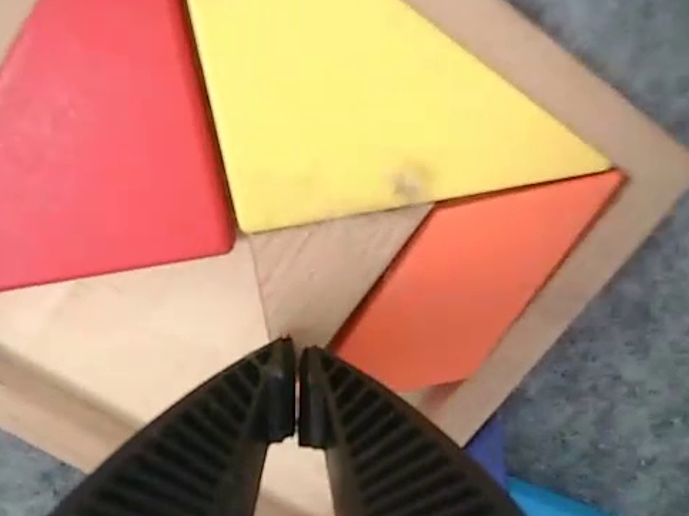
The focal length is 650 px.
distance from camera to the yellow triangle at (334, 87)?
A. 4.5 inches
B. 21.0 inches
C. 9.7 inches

A.

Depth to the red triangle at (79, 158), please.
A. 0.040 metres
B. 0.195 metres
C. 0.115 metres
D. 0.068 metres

C.

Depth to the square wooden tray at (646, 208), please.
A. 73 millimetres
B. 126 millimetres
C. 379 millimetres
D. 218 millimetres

B.

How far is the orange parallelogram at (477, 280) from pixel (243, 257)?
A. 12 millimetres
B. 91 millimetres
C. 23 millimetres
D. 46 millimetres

D.

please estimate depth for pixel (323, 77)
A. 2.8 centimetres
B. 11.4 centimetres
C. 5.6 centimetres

B.

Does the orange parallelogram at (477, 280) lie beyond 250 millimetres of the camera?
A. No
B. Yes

A.

